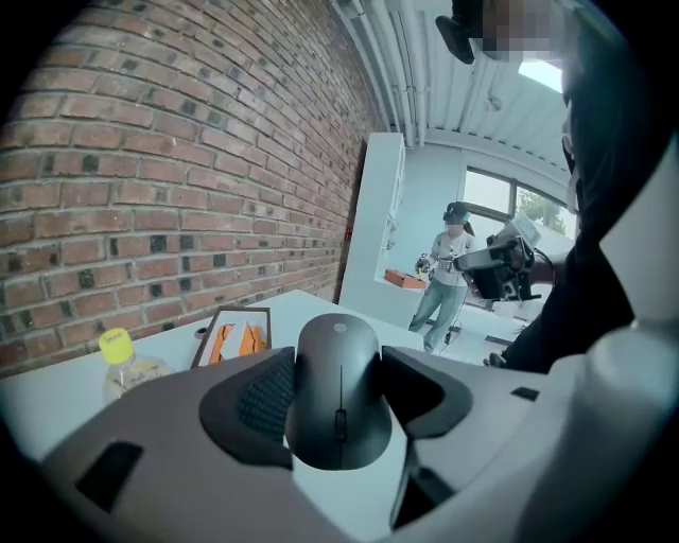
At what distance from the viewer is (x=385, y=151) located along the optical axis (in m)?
1.008

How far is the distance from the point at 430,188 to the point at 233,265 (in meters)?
2.466

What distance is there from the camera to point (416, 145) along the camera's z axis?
1.854 m

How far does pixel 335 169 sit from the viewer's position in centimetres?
87.7

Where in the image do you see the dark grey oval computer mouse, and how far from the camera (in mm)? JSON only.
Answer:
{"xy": [336, 392], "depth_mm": 72}

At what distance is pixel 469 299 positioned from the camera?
2224 mm

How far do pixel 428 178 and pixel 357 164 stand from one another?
144.8 cm

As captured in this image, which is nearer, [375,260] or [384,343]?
[384,343]

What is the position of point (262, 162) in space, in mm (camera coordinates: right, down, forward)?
(-262, -374, 460)

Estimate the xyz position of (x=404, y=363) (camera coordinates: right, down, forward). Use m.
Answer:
(0.032, 0.044, 0.067)

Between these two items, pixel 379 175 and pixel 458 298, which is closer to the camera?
pixel 379 175

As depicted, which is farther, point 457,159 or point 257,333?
point 457,159

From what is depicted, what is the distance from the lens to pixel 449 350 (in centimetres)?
159.3

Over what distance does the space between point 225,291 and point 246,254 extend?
147 mm

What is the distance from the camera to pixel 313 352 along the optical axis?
0.092 m

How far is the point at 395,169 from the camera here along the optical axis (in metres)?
1.009

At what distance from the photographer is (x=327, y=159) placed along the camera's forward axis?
2.545ft

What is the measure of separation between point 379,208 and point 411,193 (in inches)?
52.15
